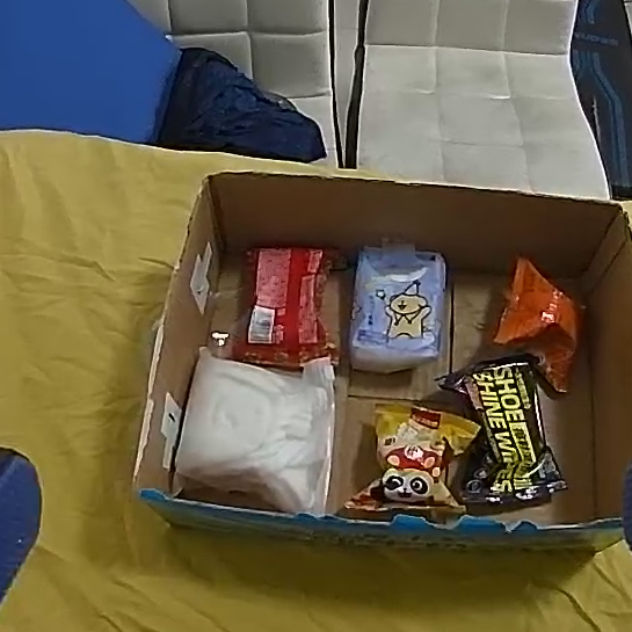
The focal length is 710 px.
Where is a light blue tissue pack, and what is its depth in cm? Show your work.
Position in the image: (399, 310)
Edges: (398, 247), (398, 371)
Span in pixels = 371 - 247 = 124 px
Actual span: about 10.4 cm
Depth = focal length * actual span / span in pixels = 710 * 10.4 / 124 = 59.5 cm
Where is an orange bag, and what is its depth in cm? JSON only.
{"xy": [540, 321], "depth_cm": 53.4}
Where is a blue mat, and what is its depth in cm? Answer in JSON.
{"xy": [28, 37], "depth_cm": 78.9}
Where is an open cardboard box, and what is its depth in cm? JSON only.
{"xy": [630, 317], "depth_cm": 50.2}
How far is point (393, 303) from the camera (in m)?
0.567
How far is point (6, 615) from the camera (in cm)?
43.6
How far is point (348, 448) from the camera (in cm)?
53.7
